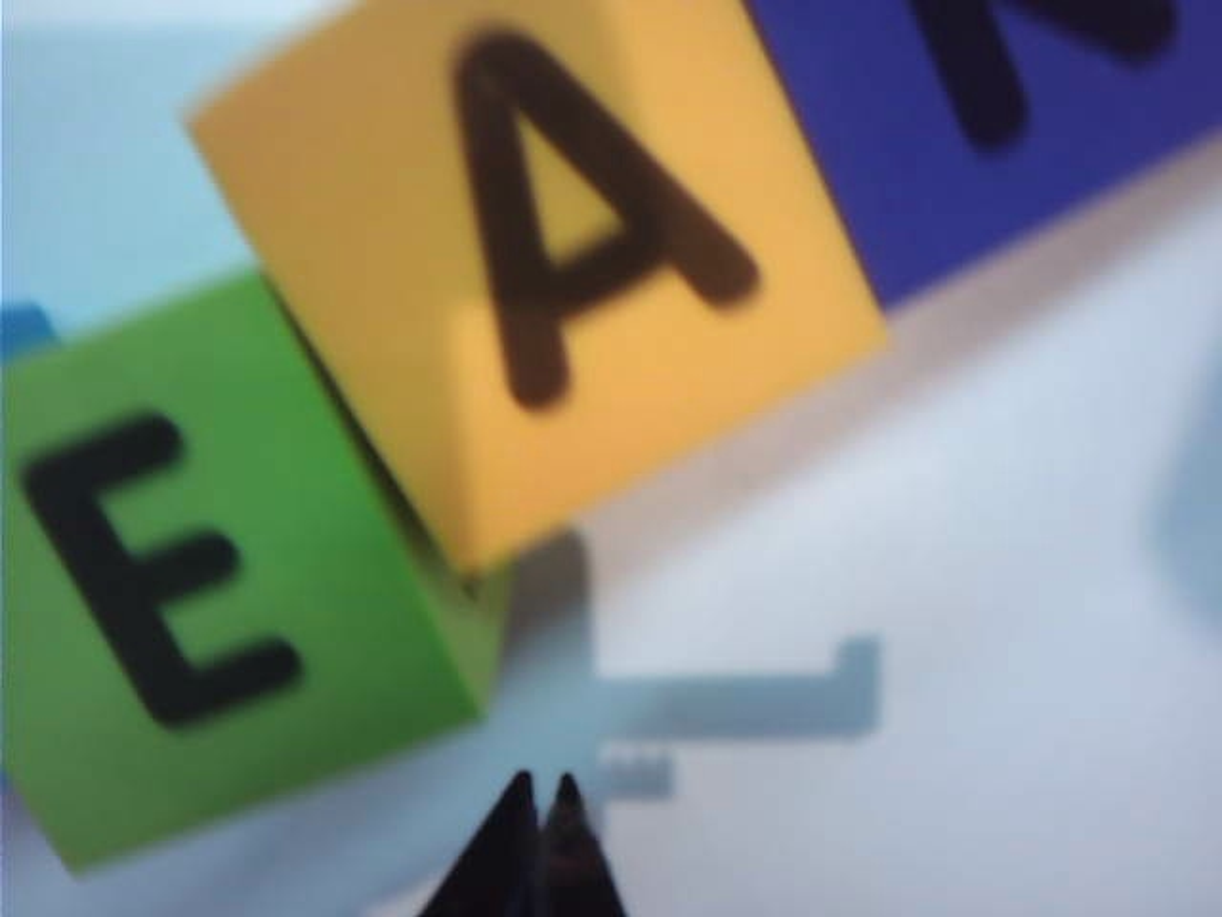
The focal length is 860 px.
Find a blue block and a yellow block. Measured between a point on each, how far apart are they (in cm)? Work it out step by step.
Blue block: at (930, 191), depth ≈ 8.0 cm
Yellow block: at (694, 285), depth ≈ 8.1 cm
Gap across the image ≈ 2.3 cm
Depth gap = 8.1 - 8.0 = 0.1 cm
Distance = √(gap across the image² + depth gap²) = √(2.3² + 0.1²) = 2.3 cm
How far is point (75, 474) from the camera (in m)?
0.080
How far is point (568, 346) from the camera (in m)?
0.081
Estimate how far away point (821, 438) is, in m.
0.140
